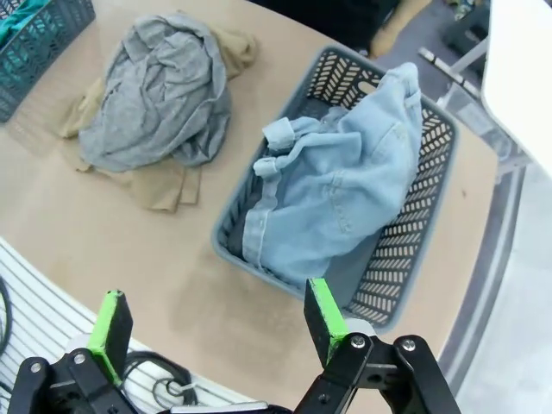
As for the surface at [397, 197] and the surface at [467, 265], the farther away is the surface at [467, 265].
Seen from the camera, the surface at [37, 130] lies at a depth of 40.7 centimeters.
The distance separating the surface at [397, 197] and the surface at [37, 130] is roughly 56.3 centimeters.
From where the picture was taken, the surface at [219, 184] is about 43.9 centimeters away.
